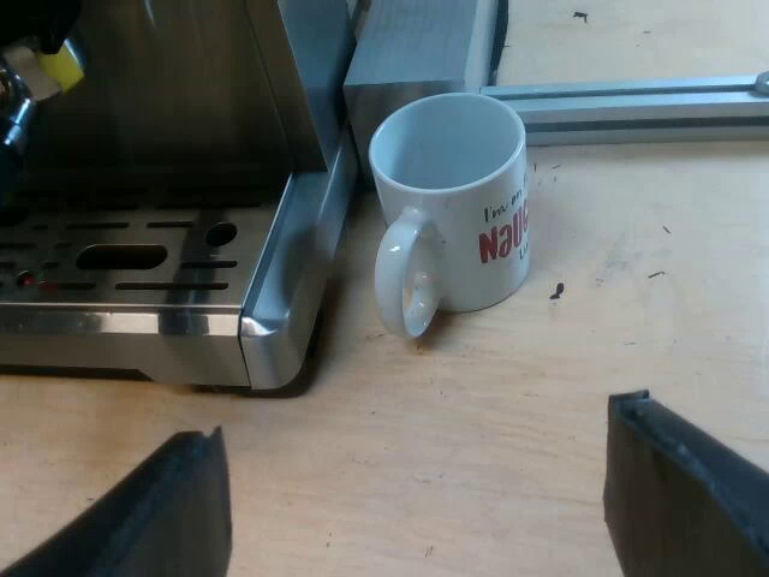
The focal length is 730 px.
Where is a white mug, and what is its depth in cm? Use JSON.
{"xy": [457, 204], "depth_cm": 36.2}
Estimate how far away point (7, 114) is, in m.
0.34
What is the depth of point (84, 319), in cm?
39.9
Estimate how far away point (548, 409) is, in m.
0.38
